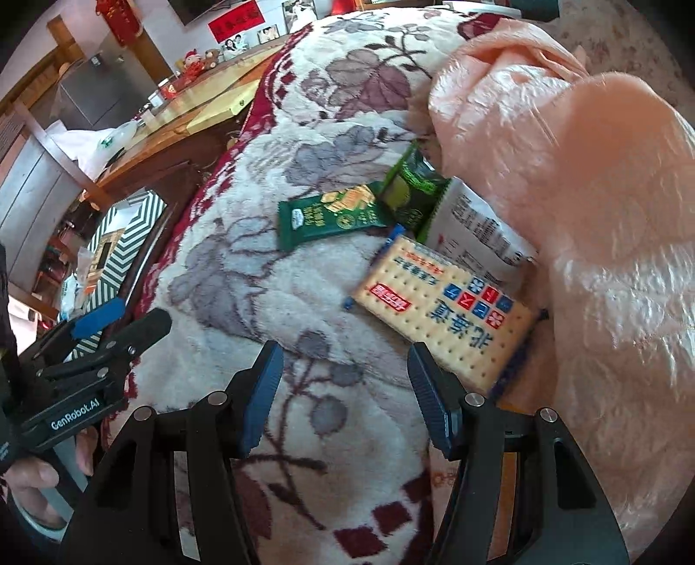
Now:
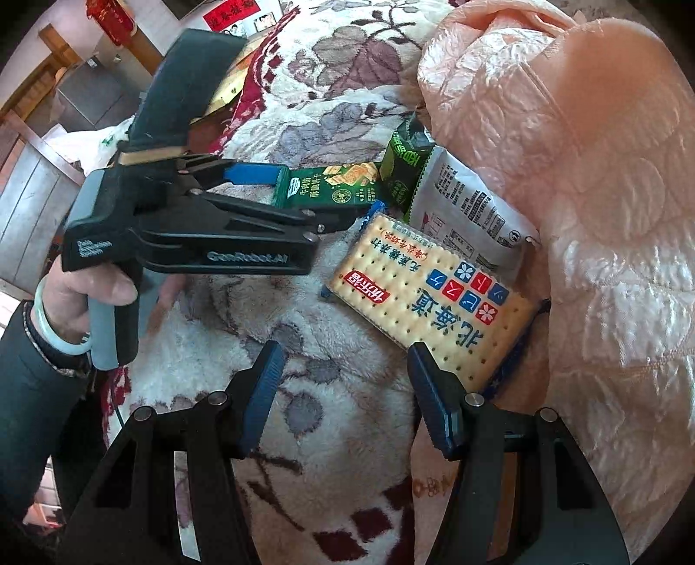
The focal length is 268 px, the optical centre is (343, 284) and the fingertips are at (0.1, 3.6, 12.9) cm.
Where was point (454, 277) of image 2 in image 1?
[467, 290]
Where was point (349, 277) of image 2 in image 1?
[374, 289]
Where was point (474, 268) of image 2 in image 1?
[483, 283]
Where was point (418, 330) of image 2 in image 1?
[436, 334]
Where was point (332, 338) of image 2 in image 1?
[357, 345]
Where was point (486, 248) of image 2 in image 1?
[493, 266]
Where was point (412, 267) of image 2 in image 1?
[431, 282]
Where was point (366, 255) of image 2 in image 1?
[390, 271]
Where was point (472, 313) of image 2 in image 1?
[483, 319]
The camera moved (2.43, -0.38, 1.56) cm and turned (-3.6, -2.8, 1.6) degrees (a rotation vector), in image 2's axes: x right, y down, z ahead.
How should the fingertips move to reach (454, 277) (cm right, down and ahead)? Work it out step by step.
Match in image 1: (467, 290)
Lens distortion: too large to triangulate
Depth by eye: about 12.3 cm
Right of the camera: about 5.4 cm
Down from the camera: about -0.3 cm
From the fingertips = (right, down, depth) - fingertips = (5.4, -0.3, 12.3) - (0.1, 3.6, 12.9) = (5.3, -3.9, -0.6) cm
Between the fingers? no
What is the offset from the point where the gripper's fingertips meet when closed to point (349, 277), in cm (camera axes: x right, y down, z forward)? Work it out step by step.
Match in image 1: (374, 289)
Lens distortion: small
Corrected for the turn = (374, 289) rotated by (3.6, 2.8, -1.6) degrees = (387, 271)
Disparity in x = 387 - 349 = 38 px
Pixels from centre = 387 - 343 = 44 px
Depth = (focal length * move right - pixels from centre * move ahead) / disparity = (268 * 2.43 - 44 * 1.56) / 38 = (651.24 - 68.64) / 38 = 582.6 / 38 = 15.3 cm
Right of the camera = (x - centre x) * depth / focal length = (349 - 343) * 15.3 / 268 = 0.3 cm
Down from the camera = (y - centre y) * depth / focal length = (277 - 284) * 15.3 / 268 = -0.4 cm
From the fingertips = (right, down, depth) - fingertips = (0.3, -0.4, 15.3) - (0.1, 3.6, 12.9) = (0.2, -4.0, 2.4) cm
Between the fingers? no
